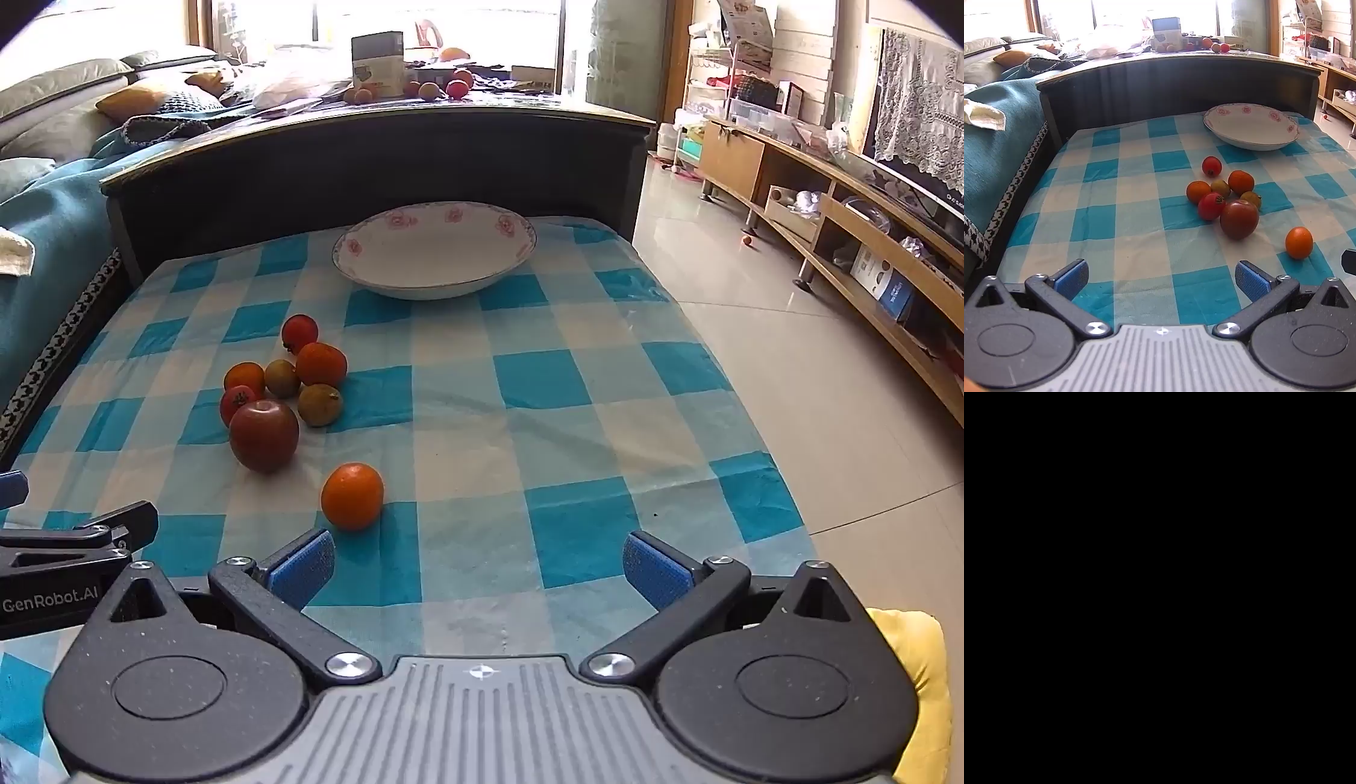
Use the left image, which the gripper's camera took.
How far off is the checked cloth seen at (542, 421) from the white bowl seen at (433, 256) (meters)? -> 0.222 meters.
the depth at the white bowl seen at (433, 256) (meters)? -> 0.398 meters.
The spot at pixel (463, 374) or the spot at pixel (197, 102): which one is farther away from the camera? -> The spot at pixel (197, 102).
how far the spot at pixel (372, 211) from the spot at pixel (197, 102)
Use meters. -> 1.226 meters.
